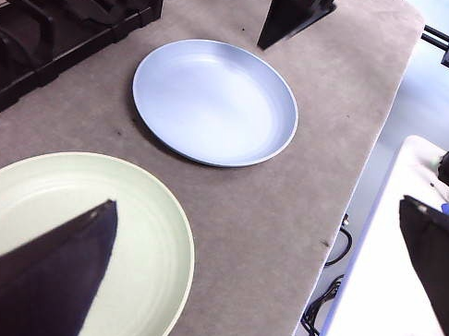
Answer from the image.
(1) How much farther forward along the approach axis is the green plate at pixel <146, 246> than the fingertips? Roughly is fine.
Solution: Around 0.20 meters to go.
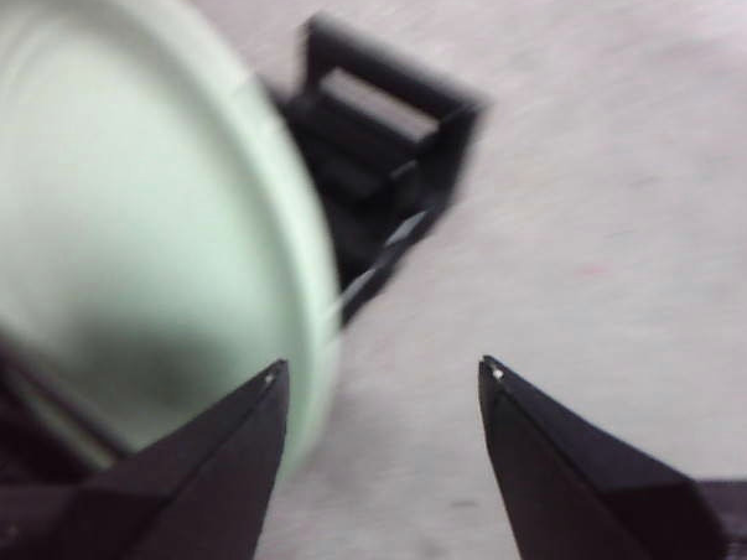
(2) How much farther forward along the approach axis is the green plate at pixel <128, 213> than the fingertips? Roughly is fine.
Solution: Around 0.08 meters to go.
